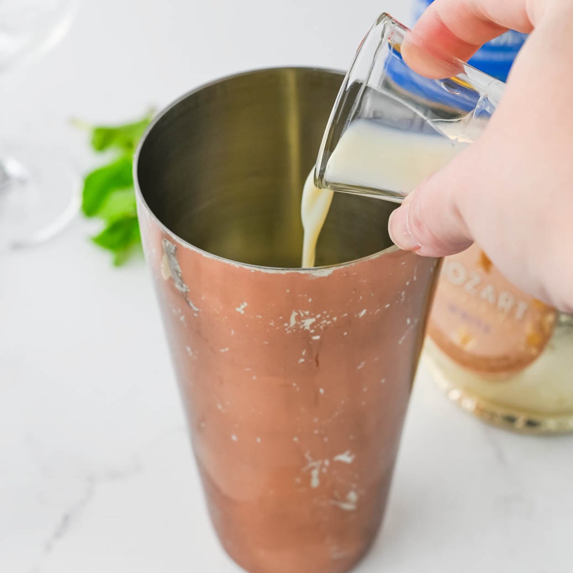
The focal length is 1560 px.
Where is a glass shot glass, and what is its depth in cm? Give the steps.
Position in the image: (398, 120)
Endpoints: (314, 182), (474, 68)
Size in the image = sqrt((474 - 314)^2 + (182 - 68)^2) = 196 px
Real size ≈ 6.0 cm
Depth = focal length * real size / size in the image = 1560 * 6.0 / 196 = 47.8 cm
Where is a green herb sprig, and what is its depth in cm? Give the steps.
Position in the image: (115, 188)
Endpoints: (115, 126), (115, 263)
Size in the image = 263 - 126 = 137 px
Real size ≈ 6.0 cm
Depth = focal length * real size / size in the image = 1560 * 6.0 / 137 = 68.3 cm
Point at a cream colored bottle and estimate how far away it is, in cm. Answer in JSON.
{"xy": [520, 354], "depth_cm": 59.1}
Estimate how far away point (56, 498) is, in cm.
58.9
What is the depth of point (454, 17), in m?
0.476
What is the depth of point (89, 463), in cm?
60.1
